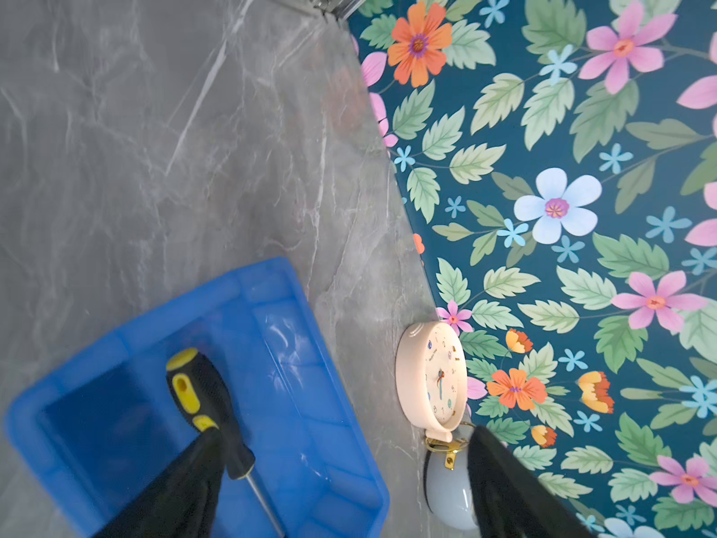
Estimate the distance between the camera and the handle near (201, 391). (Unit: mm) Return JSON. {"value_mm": 166}
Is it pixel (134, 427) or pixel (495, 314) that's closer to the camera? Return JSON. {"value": "pixel (134, 427)"}
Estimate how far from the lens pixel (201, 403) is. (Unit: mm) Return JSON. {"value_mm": 166}
